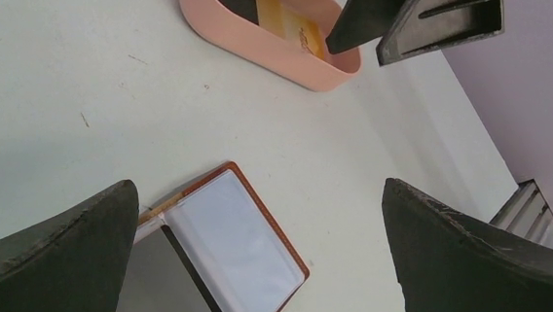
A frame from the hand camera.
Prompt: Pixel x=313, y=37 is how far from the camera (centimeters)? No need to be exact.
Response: ~44 cm

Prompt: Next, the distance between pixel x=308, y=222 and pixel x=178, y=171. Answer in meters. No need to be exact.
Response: ~0.12 m

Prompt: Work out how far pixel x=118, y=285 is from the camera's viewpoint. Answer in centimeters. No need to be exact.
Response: ~13 cm

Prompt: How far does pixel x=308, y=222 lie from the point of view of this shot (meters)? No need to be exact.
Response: ~0.35 m

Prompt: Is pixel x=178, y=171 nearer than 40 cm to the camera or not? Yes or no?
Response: yes

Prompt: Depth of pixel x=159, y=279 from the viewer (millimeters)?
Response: ~228 mm

